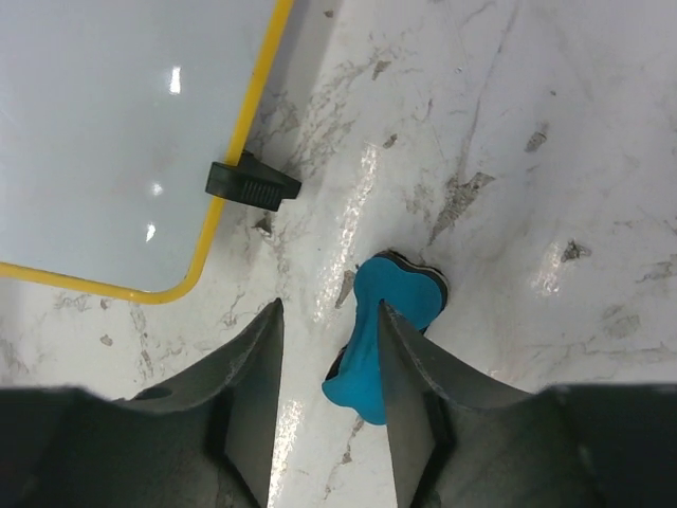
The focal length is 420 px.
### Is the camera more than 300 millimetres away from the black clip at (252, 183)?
no

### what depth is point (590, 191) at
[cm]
Point (590, 191) appears at a camera distance of 15.3 centimetres.

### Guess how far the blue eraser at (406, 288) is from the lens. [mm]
Measured from the camera, the blue eraser at (406, 288) is 169 millimetres away.

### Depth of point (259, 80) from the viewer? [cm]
In this image, the depth of point (259, 80) is roughly 16.0 centimetres.

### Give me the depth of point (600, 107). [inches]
Point (600, 107) has a depth from the camera of 5.8 inches.

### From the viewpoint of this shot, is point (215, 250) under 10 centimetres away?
no

